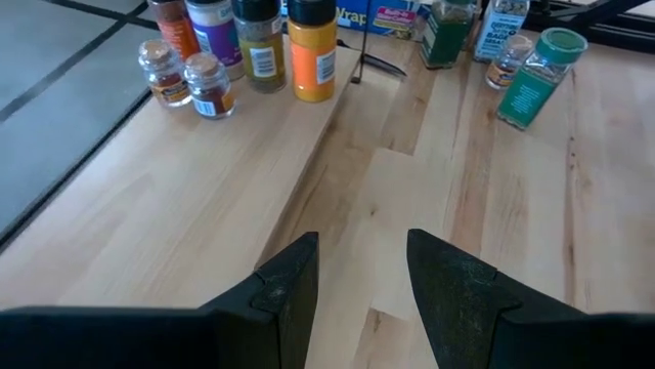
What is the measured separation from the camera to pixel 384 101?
0.435 meters

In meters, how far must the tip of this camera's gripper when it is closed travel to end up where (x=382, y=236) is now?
0.225

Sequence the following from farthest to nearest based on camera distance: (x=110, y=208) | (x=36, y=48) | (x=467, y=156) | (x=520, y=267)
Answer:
(x=36, y=48) > (x=467, y=156) > (x=520, y=267) > (x=110, y=208)

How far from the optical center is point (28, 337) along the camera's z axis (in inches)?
1.38

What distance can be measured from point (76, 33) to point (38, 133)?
78.5cm

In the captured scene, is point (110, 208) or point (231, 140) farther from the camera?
point (231, 140)

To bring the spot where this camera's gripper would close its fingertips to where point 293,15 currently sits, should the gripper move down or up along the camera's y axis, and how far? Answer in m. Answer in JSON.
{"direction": "up", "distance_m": 0.173}

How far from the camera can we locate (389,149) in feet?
1.284

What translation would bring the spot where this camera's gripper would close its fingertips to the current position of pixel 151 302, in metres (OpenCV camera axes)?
(-0.142, 0.067, 0.136)

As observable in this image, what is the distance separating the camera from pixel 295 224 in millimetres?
334

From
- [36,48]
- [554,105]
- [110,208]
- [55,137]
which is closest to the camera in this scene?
[110,208]

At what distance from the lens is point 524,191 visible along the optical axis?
0.363 meters

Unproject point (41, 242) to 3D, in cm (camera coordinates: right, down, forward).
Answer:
(-23.6, 4.5, 26.9)

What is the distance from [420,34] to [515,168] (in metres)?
0.255

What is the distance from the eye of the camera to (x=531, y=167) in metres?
0.381

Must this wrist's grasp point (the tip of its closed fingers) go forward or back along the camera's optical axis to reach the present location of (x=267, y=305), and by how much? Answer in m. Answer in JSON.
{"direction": "back", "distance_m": 0.050}

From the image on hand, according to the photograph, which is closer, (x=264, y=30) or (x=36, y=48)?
(x=264, y=30)

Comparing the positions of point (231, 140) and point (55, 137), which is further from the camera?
point (55, 137)

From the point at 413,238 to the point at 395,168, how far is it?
11.15 inches

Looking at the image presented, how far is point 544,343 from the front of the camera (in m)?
0.046

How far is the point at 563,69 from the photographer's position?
34.3 centimetres

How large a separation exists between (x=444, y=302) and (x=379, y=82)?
419 millimetres

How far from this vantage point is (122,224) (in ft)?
0.918

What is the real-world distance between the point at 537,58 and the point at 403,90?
0.157 metres

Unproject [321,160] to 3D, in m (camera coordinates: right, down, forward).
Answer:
(-0.009, -0.031, 0.380)

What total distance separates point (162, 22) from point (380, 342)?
1.223 ft

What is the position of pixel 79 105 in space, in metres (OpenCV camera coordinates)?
(-1.184, -0.391, 1.553)
